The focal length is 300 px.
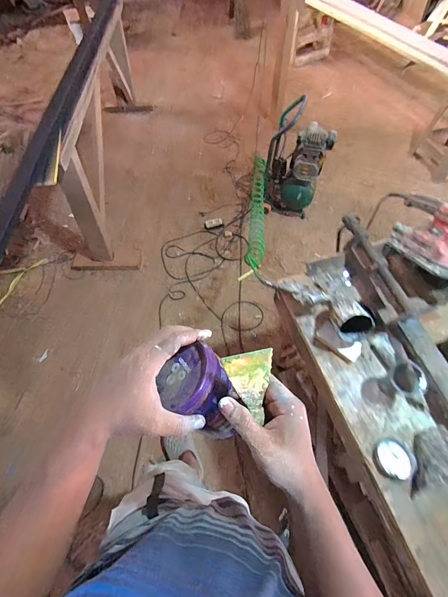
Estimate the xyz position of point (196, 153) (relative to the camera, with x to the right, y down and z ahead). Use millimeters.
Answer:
(-215, -1129, 2354)

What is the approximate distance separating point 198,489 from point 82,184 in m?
1.363

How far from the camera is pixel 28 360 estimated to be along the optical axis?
5.172 feet

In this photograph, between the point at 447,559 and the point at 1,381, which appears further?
the point at 1,381

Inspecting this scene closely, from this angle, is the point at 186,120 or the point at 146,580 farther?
the point at 186,120

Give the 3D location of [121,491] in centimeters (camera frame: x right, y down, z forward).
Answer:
(-43.6, 82.4, 129.3)

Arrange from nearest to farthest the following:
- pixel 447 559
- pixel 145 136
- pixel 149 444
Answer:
1. pixel 447 559
2. pixel 149 444
3. pixel 145 136

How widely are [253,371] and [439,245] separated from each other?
2.111 feet

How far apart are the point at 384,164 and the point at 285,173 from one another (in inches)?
32.11

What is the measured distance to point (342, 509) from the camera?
3.814ft

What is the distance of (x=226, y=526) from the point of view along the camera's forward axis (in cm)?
40.4

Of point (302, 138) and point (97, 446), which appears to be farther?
point (302, 138)

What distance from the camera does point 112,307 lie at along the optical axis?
1.703 m

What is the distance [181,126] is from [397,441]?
8.744 feet

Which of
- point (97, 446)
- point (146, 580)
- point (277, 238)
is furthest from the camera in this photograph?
point (277, 238)

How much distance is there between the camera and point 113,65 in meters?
2.049

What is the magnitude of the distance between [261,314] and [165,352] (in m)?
1.303

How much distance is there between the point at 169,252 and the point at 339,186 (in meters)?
1.247

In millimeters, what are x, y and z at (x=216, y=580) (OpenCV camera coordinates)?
(-8, 275, 295)

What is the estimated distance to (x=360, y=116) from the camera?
2361mm

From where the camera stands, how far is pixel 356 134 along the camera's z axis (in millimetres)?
2246

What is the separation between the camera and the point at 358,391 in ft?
2.291

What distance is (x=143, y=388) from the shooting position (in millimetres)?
351
